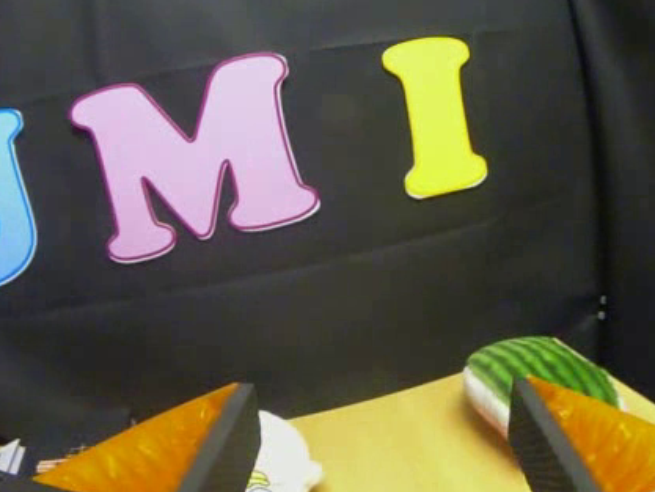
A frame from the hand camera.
The estimated distance from the small white round toy near (278, 480) to the watermelon-slice toy near (522, 367) is 0.322 m.
Between the surface at (98, 183) and the surface at (186, 27), the distance is 0.328 m.
Looking at the small white round toy near (278, 480) and the surface at (123, 154), what sits nearer the lens is the small white round toy near (278, 480).
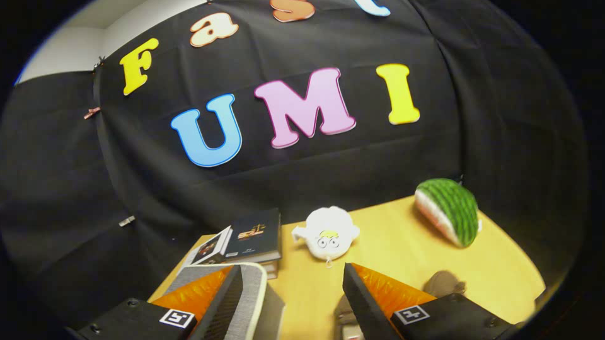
The estimated distance from the counter near (403, 250) to the surface at (469, 162) is 0.765 m.
Between the surface at (265, 159) and the surface at (147, 228), the distance is 0.849 m.
Looking at the surface at (155, 289) and the counter near (403, 250), what sits nearer the lens is the counter near (403, 250).
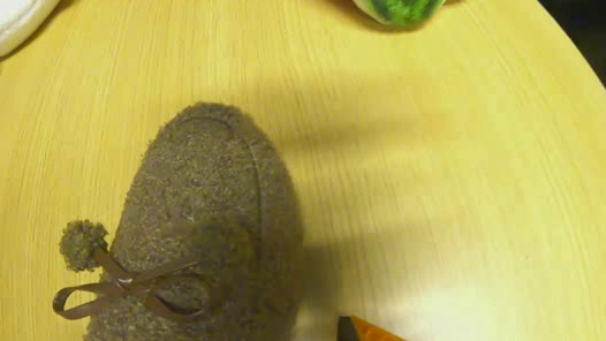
The estimated distance from the surface at (492, 37) to the table near (459, 181) is 0.139 m.
Between the surface at (303, 101) and the surface at (104, 54), the distance is 0.195 m.
Looking at the surface at (582, 237) and the surface at (558, 39), what sits nearer the lens is the surface at (582, 237).
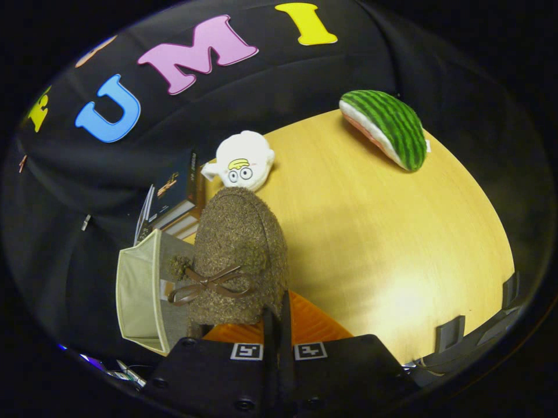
The estimated distance from the white plush toy near (245, 160) to the beige box near (140, 290) is 0.465 m.
Between the light wooden table near (379, 232) and the plush watermelon slice near (388, 128), the distance is 0.242 m.
Looking at the plush watermelon slice near (388, 128) and the white plush toy near (245, 160), what sits nearer the lens is the plush watermelon slice.
